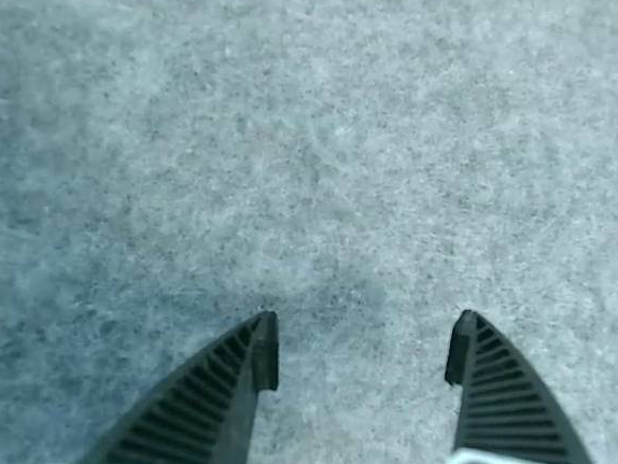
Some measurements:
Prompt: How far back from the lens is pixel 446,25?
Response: Pixel 446,25 appears at a camera distance of 182 millimeters.

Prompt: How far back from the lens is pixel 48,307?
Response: Pixel 48,307 appears at a camera distance of 135 millimeters.

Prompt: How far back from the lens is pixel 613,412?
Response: Pixel 613,412 appears at a camera distance of 150 millimeters.

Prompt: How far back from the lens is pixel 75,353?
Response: Pixel 75,353 appears at a camera distance of 132 millimeters.

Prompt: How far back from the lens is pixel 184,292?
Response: Pixel 184,292 appears at a camera distance of 141 millimeters.

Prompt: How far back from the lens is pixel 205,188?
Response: Pixel 205,188 appears at a camera distance of 151 millimeters.

